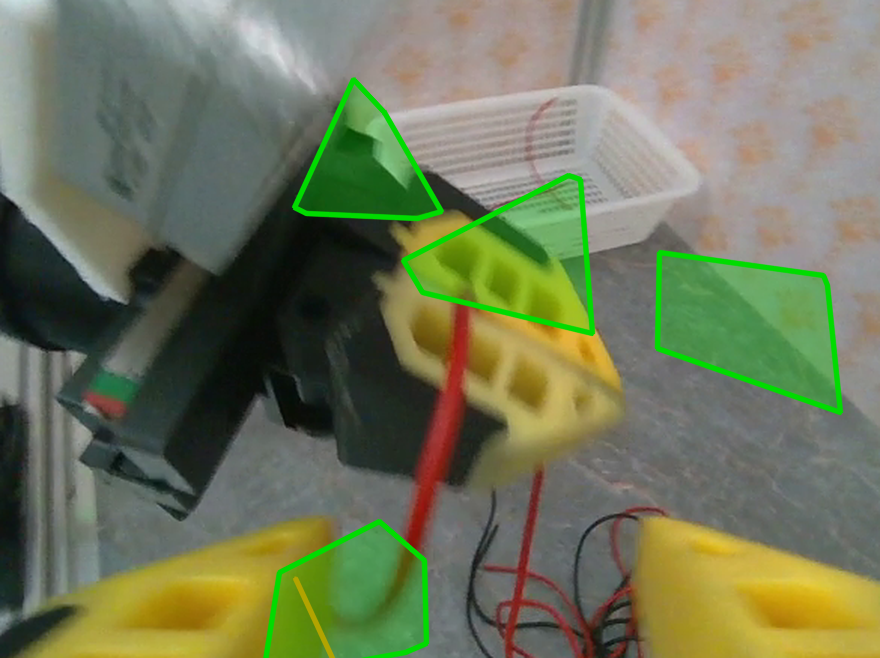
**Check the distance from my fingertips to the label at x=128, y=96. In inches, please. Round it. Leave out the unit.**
3

